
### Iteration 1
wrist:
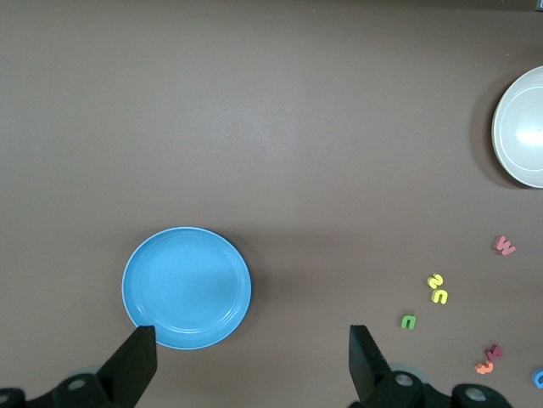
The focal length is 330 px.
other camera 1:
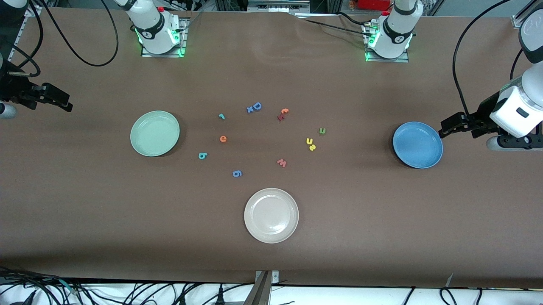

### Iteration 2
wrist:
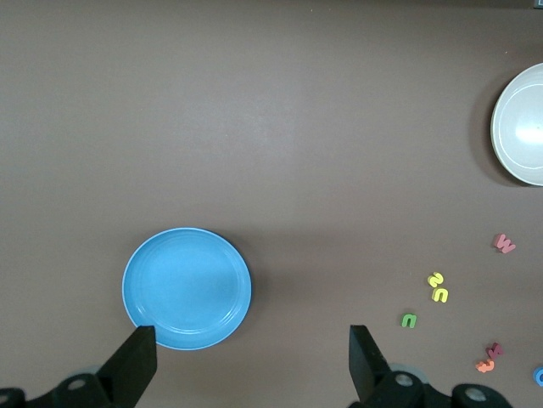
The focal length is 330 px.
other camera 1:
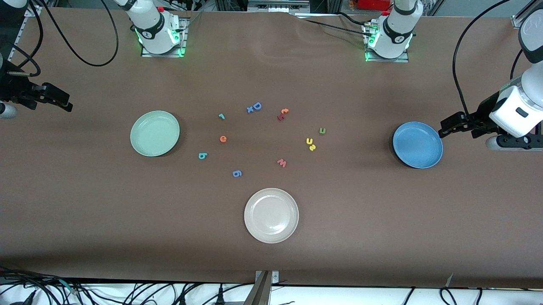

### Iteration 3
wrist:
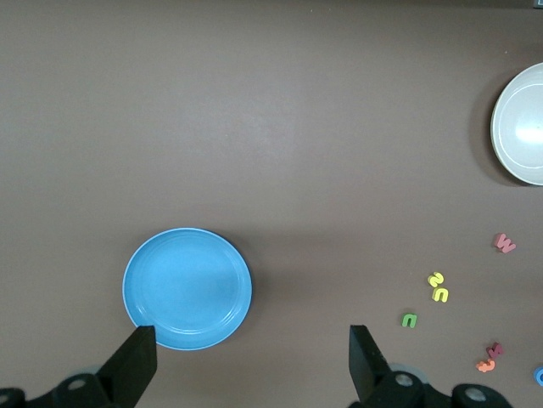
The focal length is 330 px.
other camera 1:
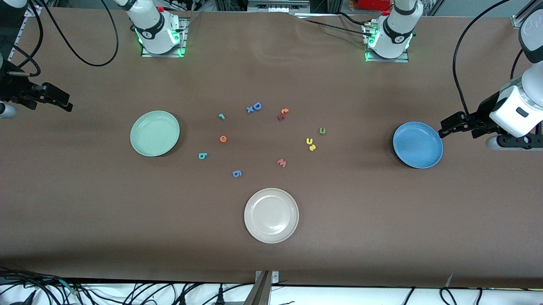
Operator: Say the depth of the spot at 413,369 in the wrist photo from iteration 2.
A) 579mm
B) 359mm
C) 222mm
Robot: A
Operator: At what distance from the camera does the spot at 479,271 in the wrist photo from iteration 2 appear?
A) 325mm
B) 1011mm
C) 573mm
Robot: C
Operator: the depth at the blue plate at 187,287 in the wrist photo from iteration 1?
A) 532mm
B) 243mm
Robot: A
